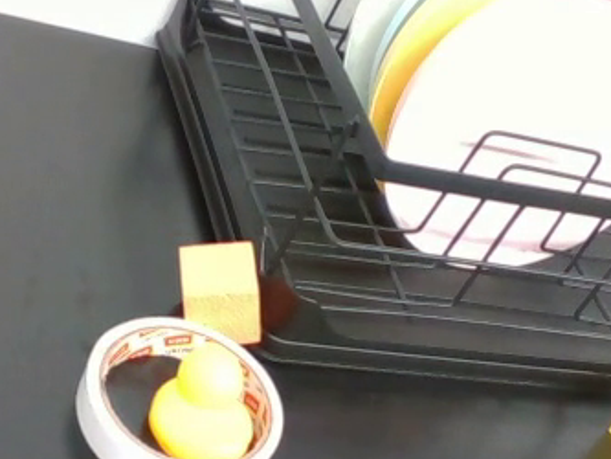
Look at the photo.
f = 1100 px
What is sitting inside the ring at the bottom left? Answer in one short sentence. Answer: A rounded yellow object is inside the ring.
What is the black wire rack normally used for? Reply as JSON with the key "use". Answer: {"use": "holding and drying washed dishes"}
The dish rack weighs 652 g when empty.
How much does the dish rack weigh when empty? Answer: 652 g
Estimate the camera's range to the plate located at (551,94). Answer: 68.0 cm
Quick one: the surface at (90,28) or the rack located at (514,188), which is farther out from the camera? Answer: the surface at (90,28)
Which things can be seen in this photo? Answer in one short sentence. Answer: There is a black dish rack holding plates, an orange block, a roll of tape and a rounded yellow object on a dark surface.
